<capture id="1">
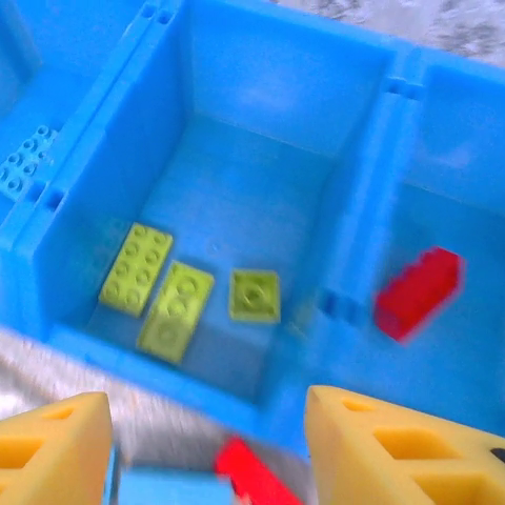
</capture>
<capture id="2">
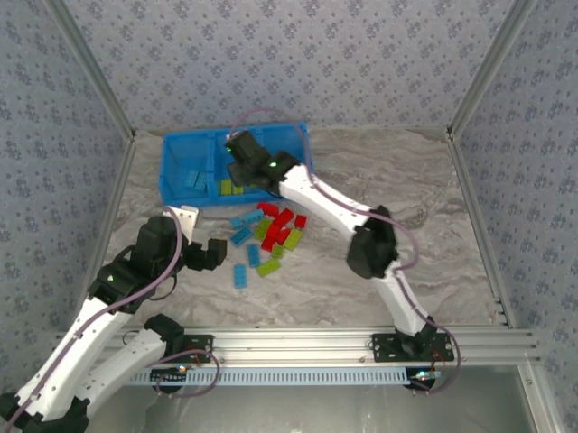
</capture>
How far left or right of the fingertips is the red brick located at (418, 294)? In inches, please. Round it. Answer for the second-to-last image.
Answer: right by 5 inches
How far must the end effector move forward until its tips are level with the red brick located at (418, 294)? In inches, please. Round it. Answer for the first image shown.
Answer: approximately 6 inches
